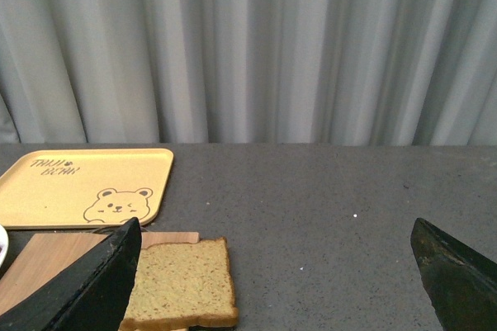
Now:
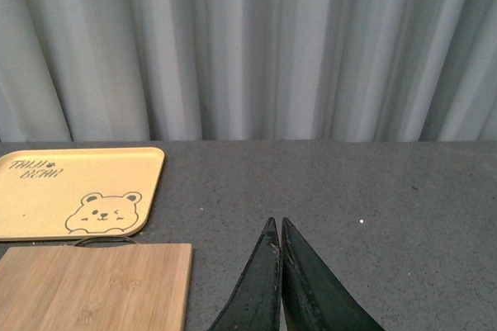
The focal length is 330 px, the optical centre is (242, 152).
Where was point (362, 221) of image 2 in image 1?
[355, 215]
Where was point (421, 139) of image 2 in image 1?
[414, 143]
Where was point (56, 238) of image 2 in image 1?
[76, 227]
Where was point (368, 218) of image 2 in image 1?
[361, 213]
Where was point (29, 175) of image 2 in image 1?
[49, 172]
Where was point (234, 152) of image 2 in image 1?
[238, 153]
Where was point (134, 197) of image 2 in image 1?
[146, 193]
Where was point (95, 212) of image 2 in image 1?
[110, 205]
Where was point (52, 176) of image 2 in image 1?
[70, 173]
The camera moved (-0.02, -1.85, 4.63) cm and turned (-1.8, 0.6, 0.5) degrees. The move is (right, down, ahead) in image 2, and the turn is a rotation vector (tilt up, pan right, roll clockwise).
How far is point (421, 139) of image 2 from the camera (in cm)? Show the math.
Match in image 1: (414, 143)
Lens distortion: small
Without the rotation = (414, 143) rotated by (1.8, -0.6, -0.5) degrees = (410, 131)
Shift in x = 410 - 421 = -11 px
Pixels from centre = 410 - 242 = 168 px
Depth = (focal length * move right - pixels from centre * move ahead) / shift = (330 * (-0.02) - 168 * 4.63) / (-11) = (-6.6 - 777.84) / (-11) = -784.44 / (-11) = 71.3 cm
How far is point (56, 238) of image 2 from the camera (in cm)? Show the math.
Match in image 1: (76, 227)
Lens distortion: small
Without the rotation = (76, 227) rotated by (1.8, -0.6, -0.5) degrees = (73, 218)
Shift in y = 218 - 238 = -20 px
Pixels from centre = 218 - 152 = 66 px
Depth = (focal length * move down - pixels from centre * move ahead) / shift = (330 * (-1.85) - 66 * 4.63) / (-20) = (-610.5 - 305.58) / (-20) = -916.08 / (-20) = 45.8 cm
